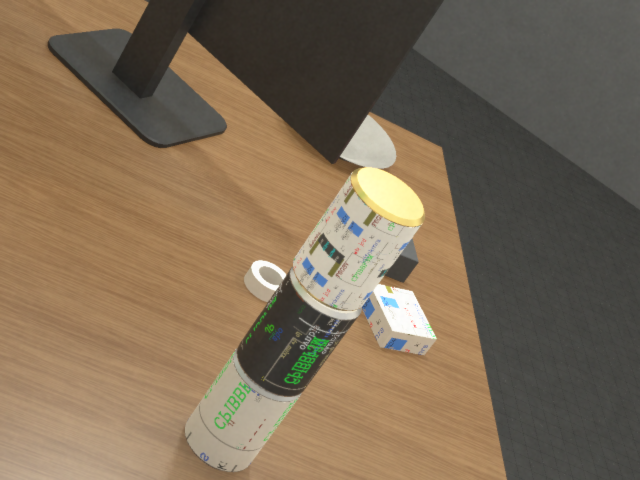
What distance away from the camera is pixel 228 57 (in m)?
1.649

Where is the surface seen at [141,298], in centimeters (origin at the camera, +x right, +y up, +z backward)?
(-18.9, -6.2, -140.1)

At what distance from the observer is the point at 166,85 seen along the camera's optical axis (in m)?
1.764

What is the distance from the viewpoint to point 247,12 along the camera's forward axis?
1.621 meters

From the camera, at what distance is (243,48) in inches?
64.36

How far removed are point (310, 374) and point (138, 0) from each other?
0.916 meters

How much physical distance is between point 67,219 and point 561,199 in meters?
3.140

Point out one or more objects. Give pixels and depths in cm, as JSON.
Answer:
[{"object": "can", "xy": [291, 339], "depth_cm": 116.7}]

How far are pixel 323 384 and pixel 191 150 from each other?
0.398m

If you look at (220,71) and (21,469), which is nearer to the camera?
(21,469)

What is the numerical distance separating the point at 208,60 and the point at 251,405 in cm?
81.5

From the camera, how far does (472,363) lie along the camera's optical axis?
1.651 m

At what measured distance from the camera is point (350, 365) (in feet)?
4.950

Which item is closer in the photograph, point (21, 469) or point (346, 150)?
point (21, 469)

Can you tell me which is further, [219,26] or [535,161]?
[535,161]

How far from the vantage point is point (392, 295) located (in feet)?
5.296

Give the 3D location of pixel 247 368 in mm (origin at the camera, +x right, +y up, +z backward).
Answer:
(-66, -116, -1198)

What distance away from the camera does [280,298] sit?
1.171 metres
